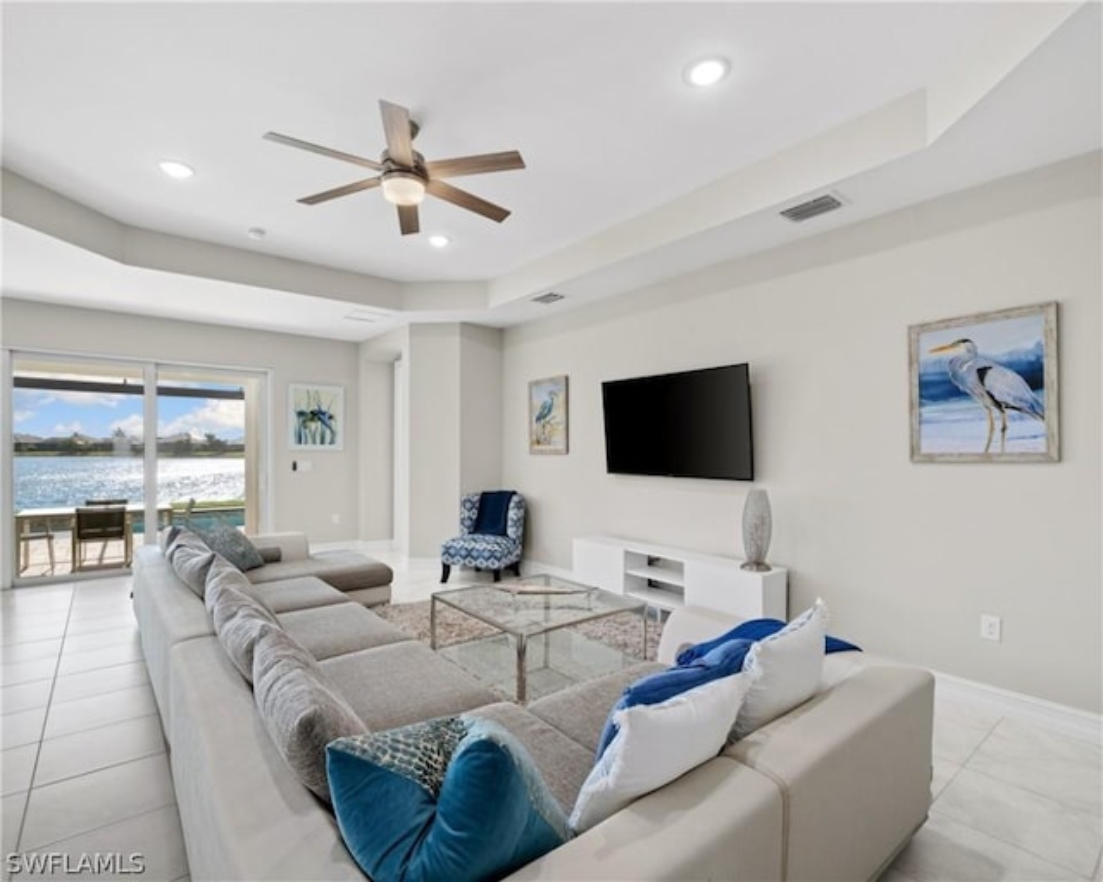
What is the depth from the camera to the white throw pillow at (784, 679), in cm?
148.0
